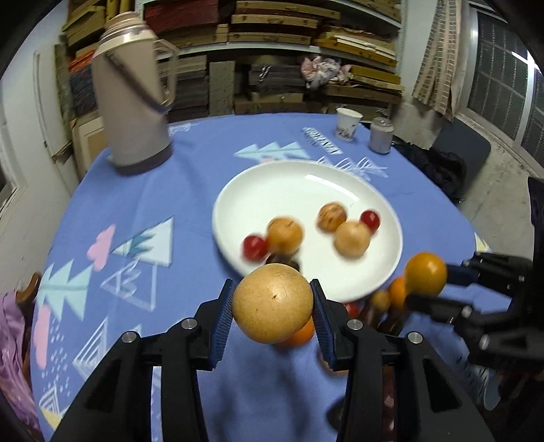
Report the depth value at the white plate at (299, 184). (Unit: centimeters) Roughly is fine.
About 35 centimeters.

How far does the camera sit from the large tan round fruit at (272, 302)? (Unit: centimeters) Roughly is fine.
Looks like 9 centimeters.

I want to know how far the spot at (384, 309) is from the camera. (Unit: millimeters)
I'd say 190 millimeters.

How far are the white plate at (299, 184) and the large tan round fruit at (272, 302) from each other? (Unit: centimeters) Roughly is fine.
approx 28 centimeters

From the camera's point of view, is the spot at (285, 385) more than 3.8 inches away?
yes

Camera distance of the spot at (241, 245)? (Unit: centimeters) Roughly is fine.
Roughly 25 centimeters from the viewpoint.

